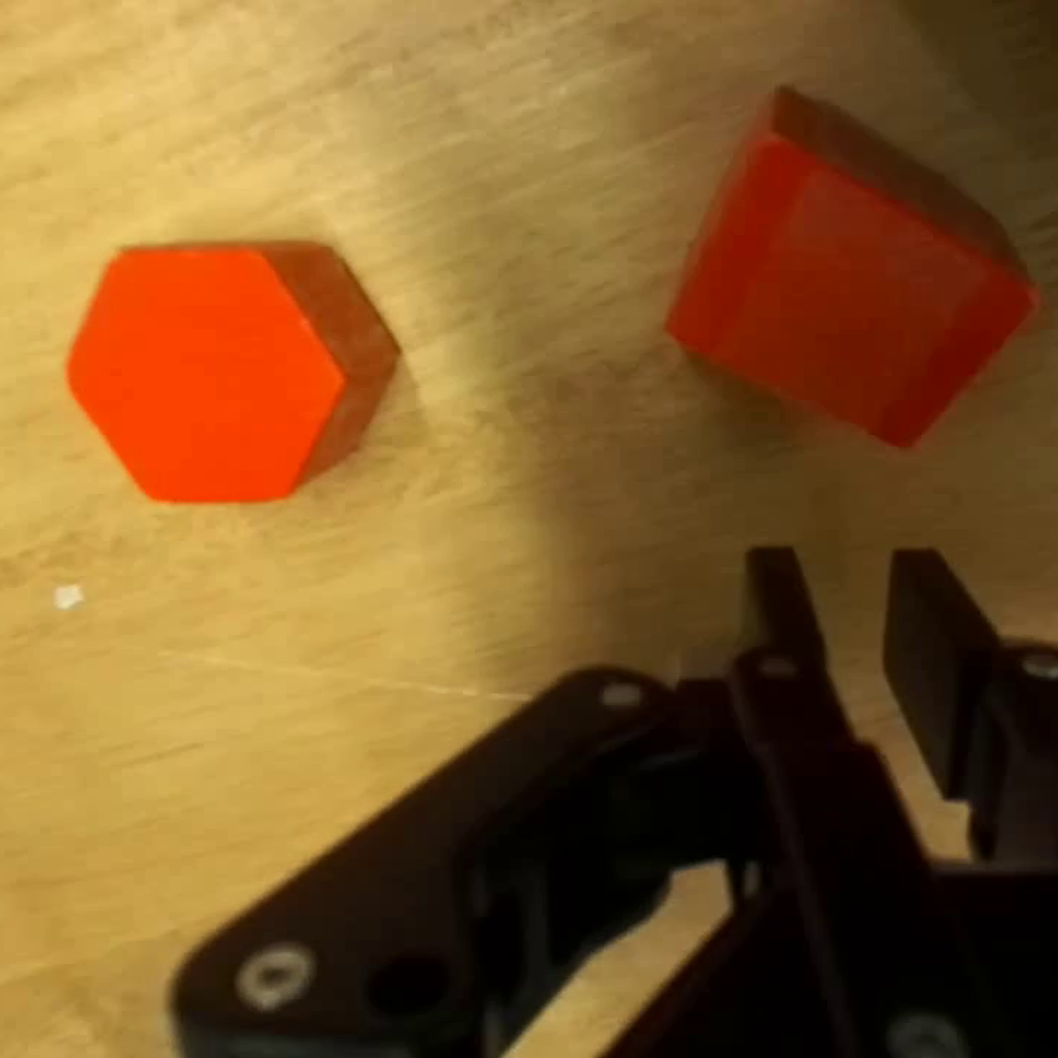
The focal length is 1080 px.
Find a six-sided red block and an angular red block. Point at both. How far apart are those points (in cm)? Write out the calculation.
Six-sided red block: at (209, 376), depth ≈ 14.5 cm
Angular red block: at (861, 285), depth ≈ 14.0 cm
Offset across the image ≈ 8.8 cm
Depth offset = 14.5 - 14.0 = 0.5 cm
Total distance = √(offset across the image² + depth offset²) = √(8.8² + 0.5²) = 8.8 cm
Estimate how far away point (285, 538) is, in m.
0.183
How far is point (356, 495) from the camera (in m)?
0.180
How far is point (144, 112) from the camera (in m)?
0.163
